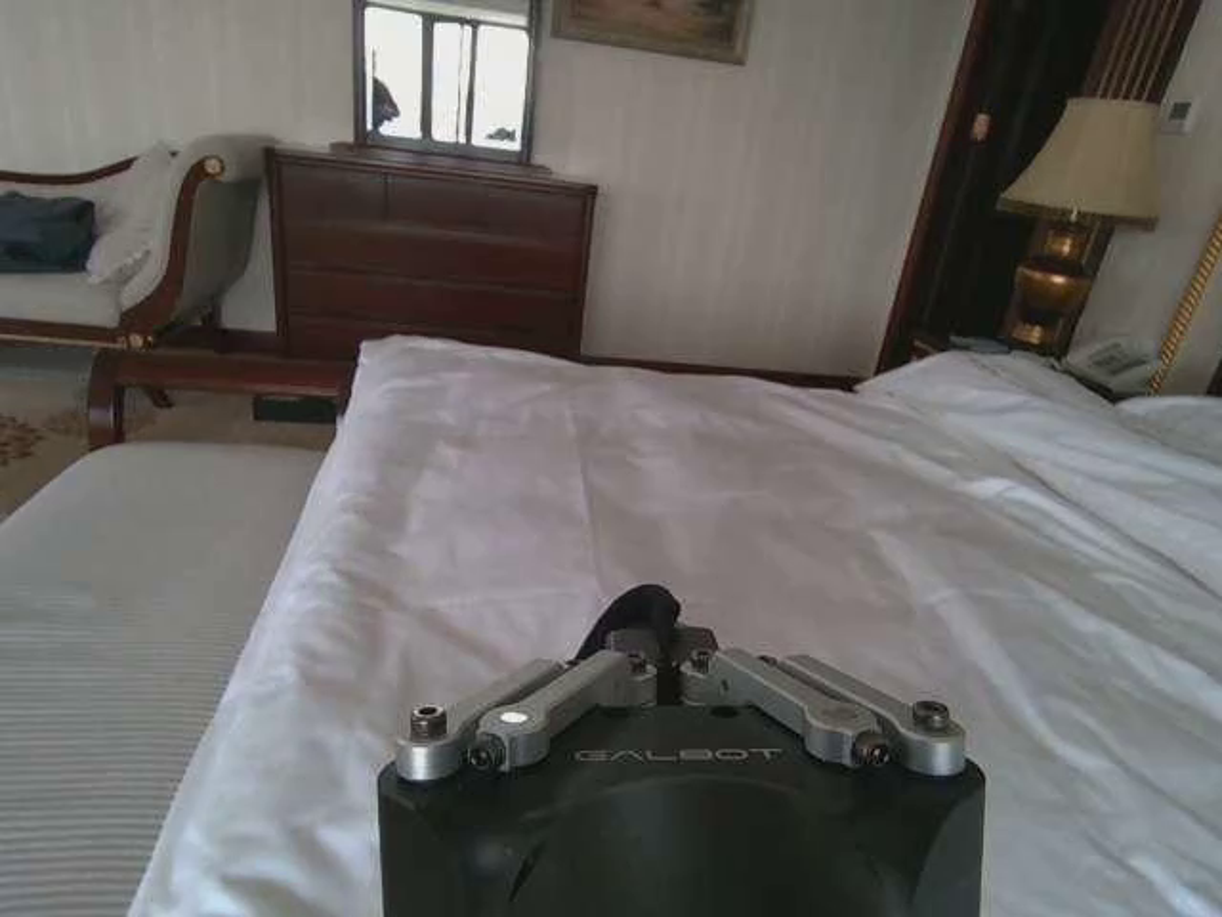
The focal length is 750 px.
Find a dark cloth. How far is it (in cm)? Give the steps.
Pixel: (44, 230)
Edge pixels: (47, 199), (47, 272)
Size in the image = 272 − 199 = 73 px
Real size ≈ 24.6 cm
Distance = focal length × real size ÷ size in the image = 750 × 24.6 ÷ 73 = 252.7 cm
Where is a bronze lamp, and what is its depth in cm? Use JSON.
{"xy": [1089, 180], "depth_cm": 208.7}
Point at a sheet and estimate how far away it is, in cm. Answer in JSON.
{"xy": [499, 488], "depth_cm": 96.3}
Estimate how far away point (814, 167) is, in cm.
330.8
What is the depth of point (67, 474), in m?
1.221
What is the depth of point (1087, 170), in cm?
208.9
